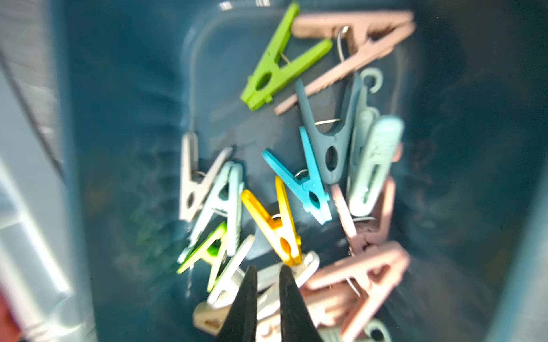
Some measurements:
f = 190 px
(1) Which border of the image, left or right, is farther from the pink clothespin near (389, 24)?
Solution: left
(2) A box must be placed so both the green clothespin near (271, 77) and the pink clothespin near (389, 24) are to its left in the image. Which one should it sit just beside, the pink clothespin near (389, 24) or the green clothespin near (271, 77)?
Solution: the pink clothespin
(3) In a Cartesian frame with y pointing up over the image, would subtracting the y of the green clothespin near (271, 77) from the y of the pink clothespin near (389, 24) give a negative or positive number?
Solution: positive
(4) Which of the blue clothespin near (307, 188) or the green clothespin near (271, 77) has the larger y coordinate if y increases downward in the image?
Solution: the blue clothespin
